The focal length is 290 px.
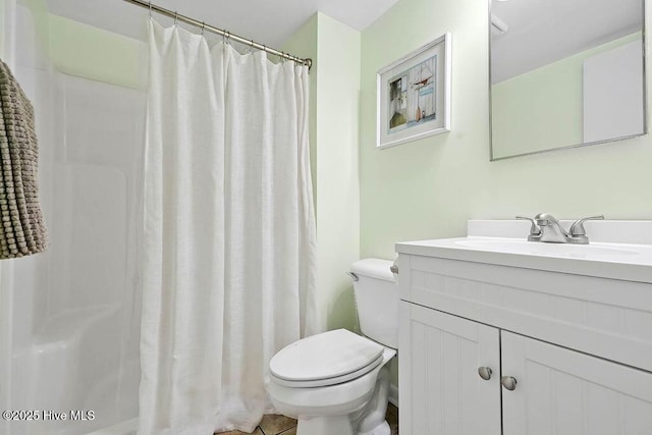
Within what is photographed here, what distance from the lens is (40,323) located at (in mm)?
1387

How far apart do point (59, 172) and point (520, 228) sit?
7.23ft

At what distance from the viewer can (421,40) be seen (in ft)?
4.73

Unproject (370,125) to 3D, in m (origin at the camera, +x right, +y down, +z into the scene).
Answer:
(0.27, -0.55, 1.74)

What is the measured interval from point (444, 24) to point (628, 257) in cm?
123

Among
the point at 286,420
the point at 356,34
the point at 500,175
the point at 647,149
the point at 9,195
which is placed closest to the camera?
the point at 9,195

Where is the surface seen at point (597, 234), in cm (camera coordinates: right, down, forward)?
(85, 5, 89)

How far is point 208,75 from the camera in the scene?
130 centimetres

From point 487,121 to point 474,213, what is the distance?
385 mm

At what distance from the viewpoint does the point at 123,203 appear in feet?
5.50

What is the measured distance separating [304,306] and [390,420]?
69 centimetres

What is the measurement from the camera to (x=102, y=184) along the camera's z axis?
1628mm

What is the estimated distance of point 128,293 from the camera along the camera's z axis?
1.59 meters

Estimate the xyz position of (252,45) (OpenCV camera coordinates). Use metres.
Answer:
(-0.37, -0.86, 1.43)

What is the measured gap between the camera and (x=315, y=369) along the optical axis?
108 cm

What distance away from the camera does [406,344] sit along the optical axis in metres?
0.91

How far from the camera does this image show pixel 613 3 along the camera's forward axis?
90 centimetres

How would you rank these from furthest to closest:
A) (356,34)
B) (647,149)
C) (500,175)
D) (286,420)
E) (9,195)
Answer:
(356,34), (286,420), (500,175), (647,149), (9,195)

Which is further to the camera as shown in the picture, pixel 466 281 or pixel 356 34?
pixel 356 34

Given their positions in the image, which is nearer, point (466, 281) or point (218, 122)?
point (466, 281)

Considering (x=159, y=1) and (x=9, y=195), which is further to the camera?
(x=159, y=1)

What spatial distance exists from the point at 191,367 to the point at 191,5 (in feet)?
6.03

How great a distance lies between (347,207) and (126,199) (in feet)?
4.26
